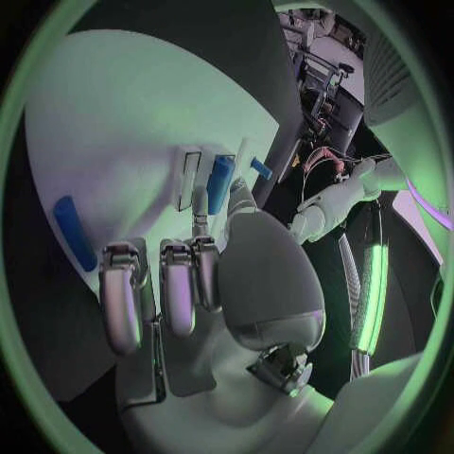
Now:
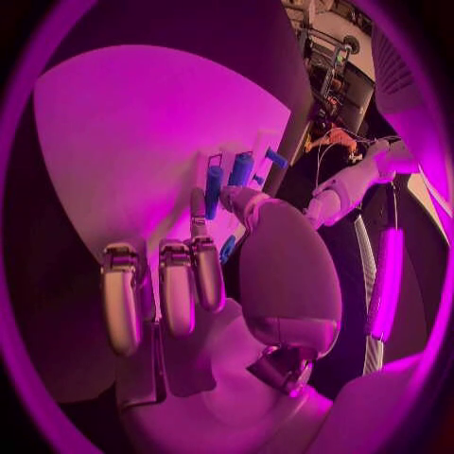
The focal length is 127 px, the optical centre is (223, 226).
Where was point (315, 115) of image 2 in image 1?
[304, 134]
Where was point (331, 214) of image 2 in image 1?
[315, 230]
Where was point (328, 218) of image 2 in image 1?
[312, 233]
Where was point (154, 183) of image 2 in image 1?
[129, 173]
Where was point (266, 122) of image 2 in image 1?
[252, 131]
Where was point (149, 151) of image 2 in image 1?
[127, 139]
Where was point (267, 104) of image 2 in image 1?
[254, 113]
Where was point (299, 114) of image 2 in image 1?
[288, 130]
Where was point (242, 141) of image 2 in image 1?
[226, 145]
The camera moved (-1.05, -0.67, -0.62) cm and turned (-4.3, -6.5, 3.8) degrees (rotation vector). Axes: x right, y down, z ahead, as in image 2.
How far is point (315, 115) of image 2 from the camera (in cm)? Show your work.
In image 1: (304, 134)
Lens distortion: too large to triangulate
Depth ≈ 45.2 cm
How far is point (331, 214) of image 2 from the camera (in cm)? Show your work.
In image 1: (315, 230)
Lens distortion: too large to triangulate
Depth ≈ 31.0 cm
